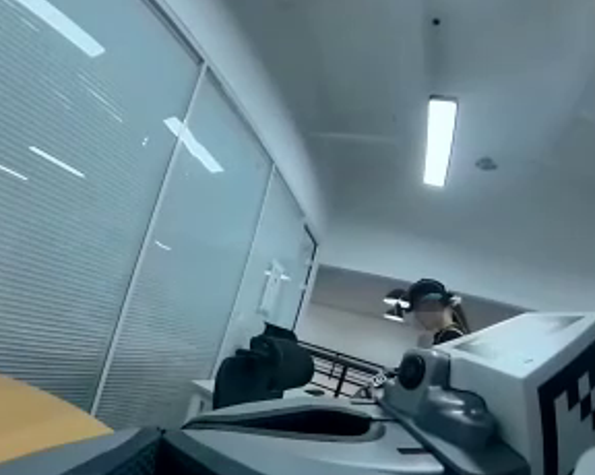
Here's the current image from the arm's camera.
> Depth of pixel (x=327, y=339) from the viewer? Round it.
About 5.3 m.
